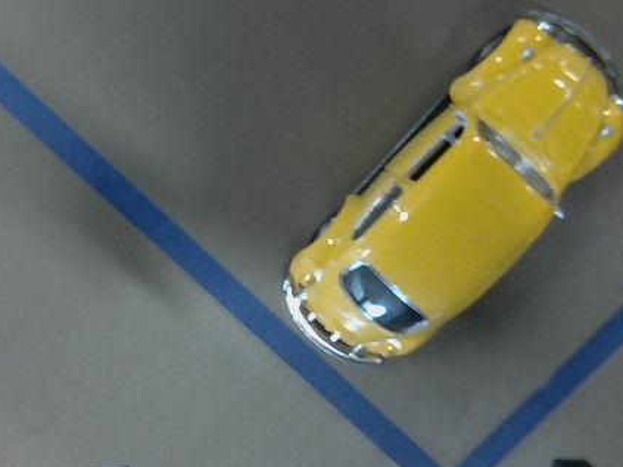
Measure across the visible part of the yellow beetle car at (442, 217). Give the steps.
True size ~ 13.3 cm
Edge pixels: (323, 349), (598, 46)
Apparent size = sqrt((598 - 323)**2 + (349 - 46)**2) = 409 px
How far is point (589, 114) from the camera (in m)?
0.197
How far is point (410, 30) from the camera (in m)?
0.218
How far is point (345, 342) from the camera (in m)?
0.206
